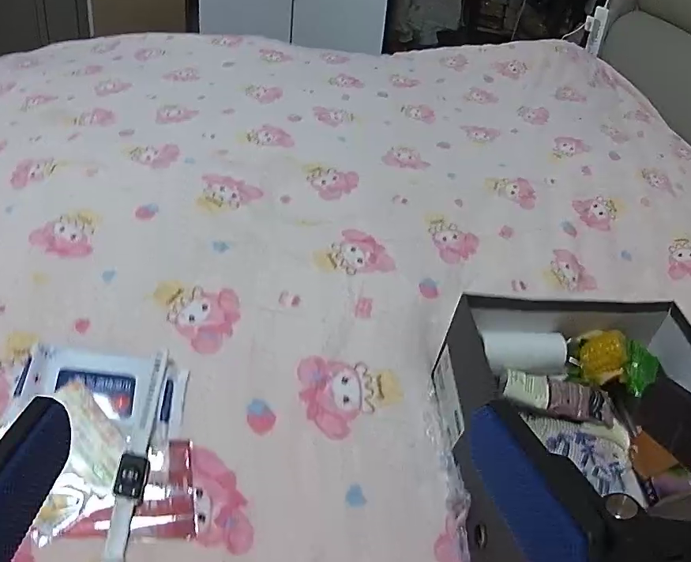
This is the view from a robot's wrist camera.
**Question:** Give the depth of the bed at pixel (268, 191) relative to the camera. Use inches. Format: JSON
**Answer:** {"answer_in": 25.8}

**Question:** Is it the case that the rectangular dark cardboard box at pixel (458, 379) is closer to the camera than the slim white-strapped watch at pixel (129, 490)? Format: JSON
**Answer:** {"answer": false}

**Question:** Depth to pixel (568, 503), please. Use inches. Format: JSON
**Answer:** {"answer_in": 2.8}

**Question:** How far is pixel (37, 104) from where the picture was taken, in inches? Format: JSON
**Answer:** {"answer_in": 30.7}

